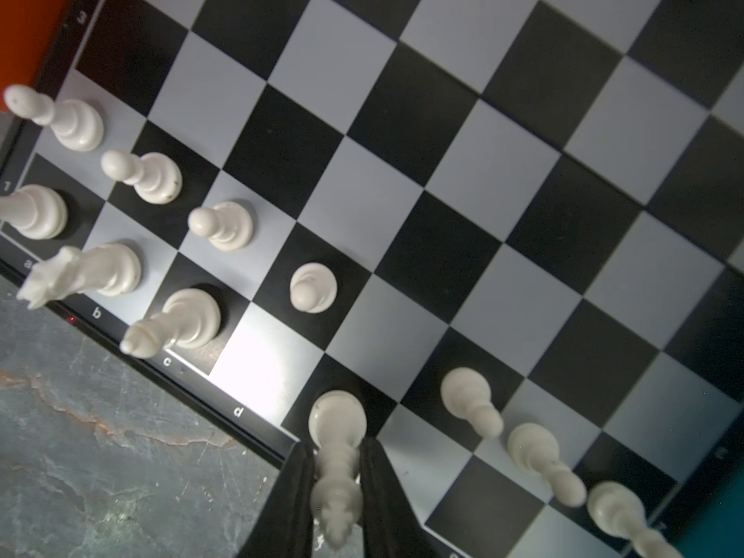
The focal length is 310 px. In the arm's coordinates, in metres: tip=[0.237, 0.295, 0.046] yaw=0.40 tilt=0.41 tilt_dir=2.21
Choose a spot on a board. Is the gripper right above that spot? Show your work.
Board: at (523, 165)
Where the gripper would land: (331, 456)
Error right in the image ≈ 0.061 m
Error up in the image ≈ 0.084 m
Image right, in the arm's axes = (cos(yaw), sin(yaw)) = (cos(0.40), sin(0.40)) = (0.921, 0.389)
Image up, in the arm's axes = (-sin(yaw), cos(yaw)) = (-0.389, 0.921)
Move = error right × image right + error up × image up = 0.061 × (0.921, 0.389) + 0.084 × (-0.389, 0.921) = (0.024, 0.101) m
Target = tip + move = (0.237, 0.295) + (0.024, 0.101) = (0.261, 0.396) m
Length of the move = √(0.024² + 0.101²) = 0.104 m
Lined up (within 0.02 m)? 0.104 ≥ 0.02, so no
